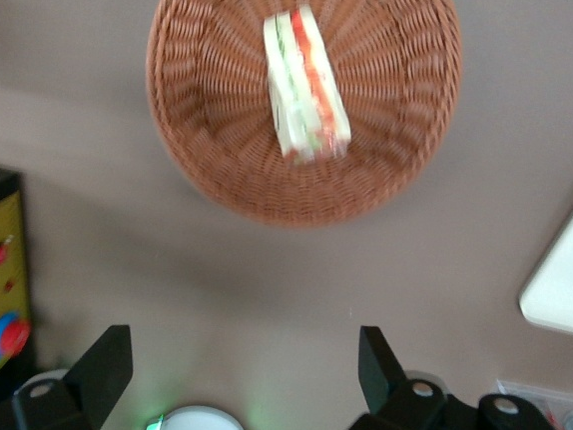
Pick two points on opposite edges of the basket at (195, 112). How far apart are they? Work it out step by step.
True size ~ 29.5 cm
Edge pixels: (148, 94), (457, 94)
Size in the image = 457 - 148 = 309 px
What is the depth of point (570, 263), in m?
0.490
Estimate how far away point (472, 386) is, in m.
0.589
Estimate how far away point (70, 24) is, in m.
0.404
